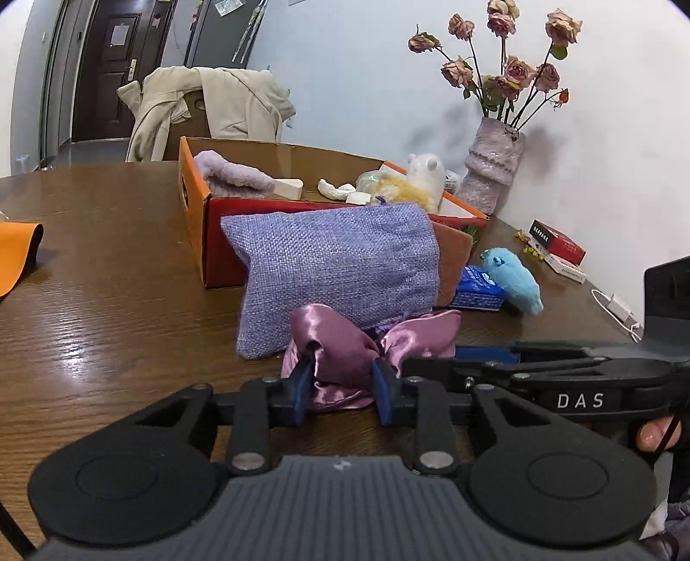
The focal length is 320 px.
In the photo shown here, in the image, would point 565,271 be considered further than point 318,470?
Yes

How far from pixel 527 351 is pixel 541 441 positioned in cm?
15.1

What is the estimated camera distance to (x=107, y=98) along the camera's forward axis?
9.013 ft

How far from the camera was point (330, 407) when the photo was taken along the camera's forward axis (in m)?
0.16

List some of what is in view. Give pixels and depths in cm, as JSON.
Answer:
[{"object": "orange sponge", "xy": [457, 255], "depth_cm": 26.9}, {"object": "pink satin cloth", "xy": [341, 345], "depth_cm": 14.6}, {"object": "blue packet", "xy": [479, 289], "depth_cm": 29.3}, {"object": "blue plush", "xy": [513, 276], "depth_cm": 29.9}, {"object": "purple woven pouch", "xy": [337, 268], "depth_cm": 18.6}, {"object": "open cardboard box", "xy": [207, 242], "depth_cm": 20.0}]

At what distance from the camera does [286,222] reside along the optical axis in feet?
0.63

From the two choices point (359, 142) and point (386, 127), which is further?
point (359, 142)

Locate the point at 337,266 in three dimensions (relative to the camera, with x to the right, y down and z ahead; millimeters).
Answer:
(-4, -13, 186)

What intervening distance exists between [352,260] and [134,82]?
1.01 m

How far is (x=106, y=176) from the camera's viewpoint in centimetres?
34.4

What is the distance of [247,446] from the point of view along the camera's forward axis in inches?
2.57

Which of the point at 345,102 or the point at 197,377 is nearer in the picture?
the point at 197,377

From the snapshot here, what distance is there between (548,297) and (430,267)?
311 millimetres

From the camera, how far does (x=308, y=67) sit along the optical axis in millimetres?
1484

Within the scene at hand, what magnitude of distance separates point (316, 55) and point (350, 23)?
312mm

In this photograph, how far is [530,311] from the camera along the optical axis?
0.31 metres

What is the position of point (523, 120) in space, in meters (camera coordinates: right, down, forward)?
(0.475, -0.444, 0.671)

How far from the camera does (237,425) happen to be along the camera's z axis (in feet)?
0.24
